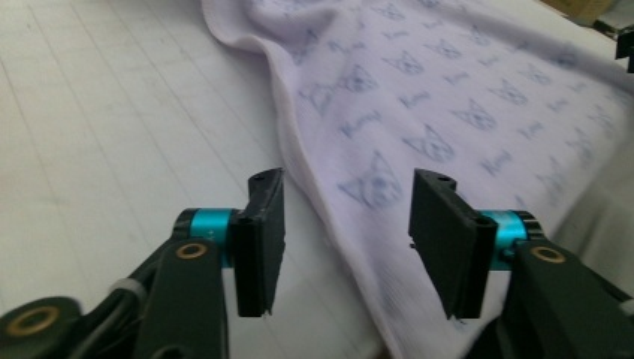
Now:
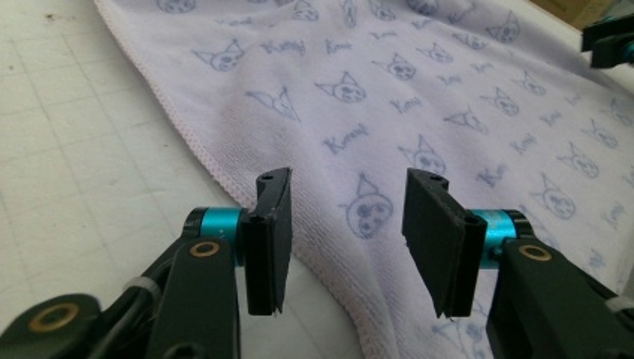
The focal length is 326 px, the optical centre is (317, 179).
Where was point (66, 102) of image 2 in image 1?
[72, 52]
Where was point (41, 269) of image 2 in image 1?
[51, 162]
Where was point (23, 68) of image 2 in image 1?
[37, 26]
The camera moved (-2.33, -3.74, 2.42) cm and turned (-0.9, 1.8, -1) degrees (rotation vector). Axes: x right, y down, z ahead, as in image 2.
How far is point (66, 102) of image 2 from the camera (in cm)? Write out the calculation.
In image 1: (72, 52)
Lens distortion: small
With the camera's turn undone = (72, 52) rotated by (0.9, -1.8, 1) degrees = (56, 38)
Disparity in y = 38 − 102 = -64 px
Pixels from centre = 38 − 179 = -141 px
Depth = (focal length × move down − pixels from centre × move ahead) ÷ disparity = (326 × (-3.74) − (-141) × 2.42) ÷ (-64) = (-1219.24 − (-341.22)) ÷ (-64) = -878.02 ÷ (-64) = 13.7 cm
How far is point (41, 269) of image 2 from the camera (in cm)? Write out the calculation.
In image 1: (51, 162)
Lens distortion: small
With the camera's turn undone = (51, 162) rotated by (0.9, -1.8, 1) degrees = (34, 151)
Disparity in y = 151 − 269 = -118 px
Pixels from centre = 151 − 179 = -28 px
Depth = (focal length × move down − pixels from centre × move ahead) ÷ disparity = (326 × (-3.74) − (-28) × 2.42) ÷ (-118) = (-1219.24 − (-67.76)) ÷ (-118) = -1151.48 ÷ (-118) = 9.8 cm
